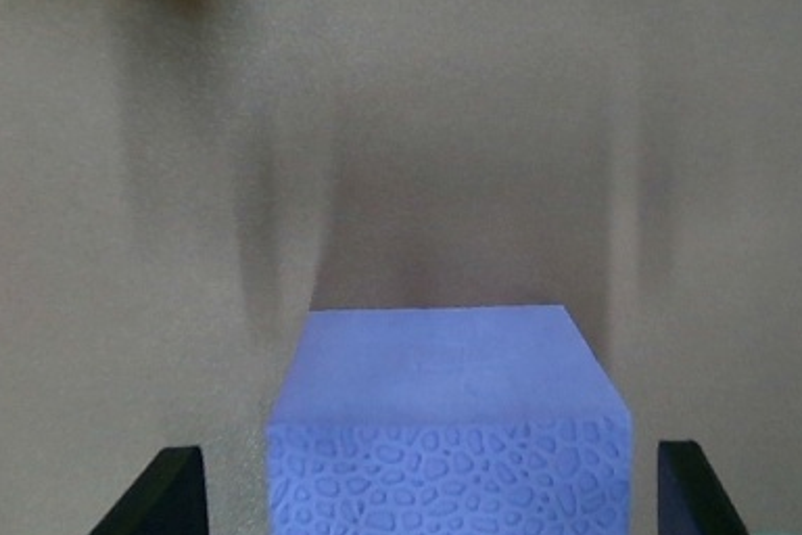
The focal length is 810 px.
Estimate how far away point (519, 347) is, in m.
0.16
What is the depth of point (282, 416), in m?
0.13
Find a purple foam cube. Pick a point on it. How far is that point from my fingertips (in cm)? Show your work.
Where the fingertips would meet: at (431, 460), depth: about 16.4 cm
Purple foam cube: at (450, 490), depth: about 13.0 cm
Forward = object depth - fingertip depth = 13.0 - 16.4 = -3.4 cm
Right of the fingertips: about 0.5 cm
Down from the fingertips: about -0.8 cm
Straight-line distance = sqrt(forward^2 + right^2 + down^2) = sqrt((-3.4)^2 + 0.5^2 + (-0.8)^2) = 3.5 cm
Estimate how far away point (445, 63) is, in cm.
18.1
